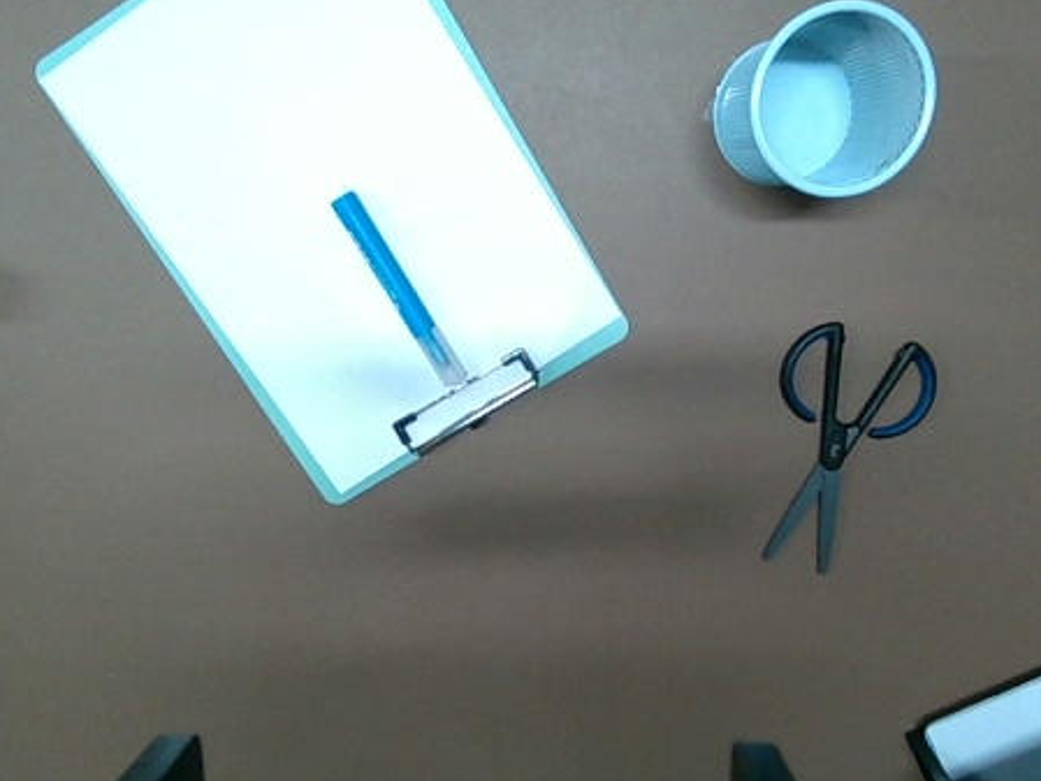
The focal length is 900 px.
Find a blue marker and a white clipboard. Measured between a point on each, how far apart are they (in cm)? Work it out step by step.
Blue marker: at (406, 302), depth ≈ 53.2 cm
White clipboard: at (300, 70), depth ≈ 51.2 cm
Gap in the image plane ≈ 14.3 cm
Depth gap = 53.2 − 51.2 = 2.0 cm
Straight-line distance = √(gap in the image plane² + depth gap²) = √(14.3² + 2.0²) = 14.4 cm
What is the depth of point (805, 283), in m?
0.546
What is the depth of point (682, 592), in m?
0.595
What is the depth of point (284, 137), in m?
0.521
